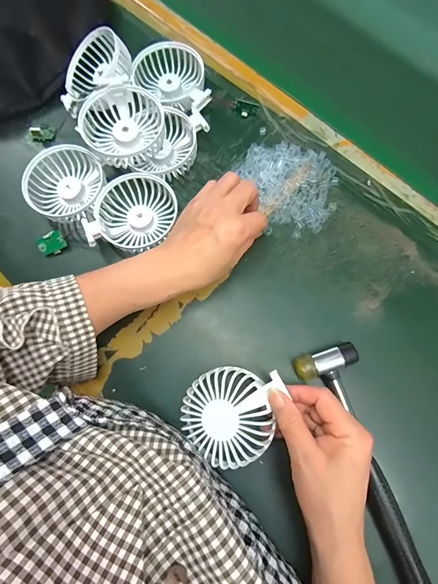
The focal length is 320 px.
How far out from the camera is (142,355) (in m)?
0.348

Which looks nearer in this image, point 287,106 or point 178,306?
point 178,306

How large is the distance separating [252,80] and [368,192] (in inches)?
8.22

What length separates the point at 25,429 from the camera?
0.192 meters

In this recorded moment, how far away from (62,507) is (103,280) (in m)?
0.181

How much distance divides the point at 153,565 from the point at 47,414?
0.111 meters

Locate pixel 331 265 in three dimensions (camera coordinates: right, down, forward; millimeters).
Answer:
(127, -29, 364)

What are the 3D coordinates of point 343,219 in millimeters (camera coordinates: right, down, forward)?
(143, -84, 374)

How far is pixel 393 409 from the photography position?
33.9 cm

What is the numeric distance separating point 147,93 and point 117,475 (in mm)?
364

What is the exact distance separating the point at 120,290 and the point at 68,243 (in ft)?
0.422

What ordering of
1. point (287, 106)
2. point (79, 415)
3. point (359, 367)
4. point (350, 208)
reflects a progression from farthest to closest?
1. point (287, 106)
2. point (350, 208)
3. point (359, 367)
4. point (79, 415)

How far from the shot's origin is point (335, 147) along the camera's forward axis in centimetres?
39.5

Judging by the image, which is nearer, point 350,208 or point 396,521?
point 396,521

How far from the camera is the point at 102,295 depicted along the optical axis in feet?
0.975

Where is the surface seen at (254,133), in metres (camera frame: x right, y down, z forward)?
(0.045, -0.199, 0.407)

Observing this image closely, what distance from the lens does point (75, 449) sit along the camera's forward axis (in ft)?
0.656

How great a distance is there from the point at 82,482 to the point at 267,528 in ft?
0.736

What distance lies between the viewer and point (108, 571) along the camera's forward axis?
0.170 m

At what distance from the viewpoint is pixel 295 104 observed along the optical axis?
0.420 meters

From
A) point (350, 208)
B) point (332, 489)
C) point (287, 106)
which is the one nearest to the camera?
point (332, 489)

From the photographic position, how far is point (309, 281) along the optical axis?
14.16 inches
